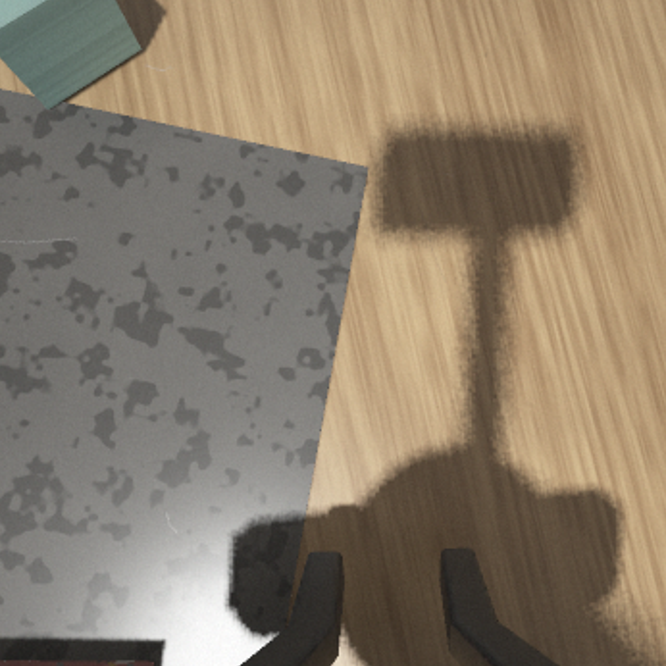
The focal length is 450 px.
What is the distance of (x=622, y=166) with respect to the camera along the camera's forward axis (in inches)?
6.45

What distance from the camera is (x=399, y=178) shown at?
6.51 inches

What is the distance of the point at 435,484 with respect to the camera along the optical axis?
0.461 feet

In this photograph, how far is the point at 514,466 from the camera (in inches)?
5.54

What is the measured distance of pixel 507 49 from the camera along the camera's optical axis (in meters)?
0.176

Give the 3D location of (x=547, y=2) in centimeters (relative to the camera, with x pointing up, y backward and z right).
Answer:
(12.4, -18.0, 8.4)

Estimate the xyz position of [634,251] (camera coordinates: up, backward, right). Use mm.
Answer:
(29, -156, 112)

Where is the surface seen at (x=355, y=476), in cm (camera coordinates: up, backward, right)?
(-4.8, -14.2, 0.8)

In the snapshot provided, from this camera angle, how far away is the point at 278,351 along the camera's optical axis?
15.1 cm

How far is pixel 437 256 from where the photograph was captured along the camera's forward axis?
158mm

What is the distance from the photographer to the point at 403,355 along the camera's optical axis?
0.151 m

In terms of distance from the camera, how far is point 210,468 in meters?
0.144
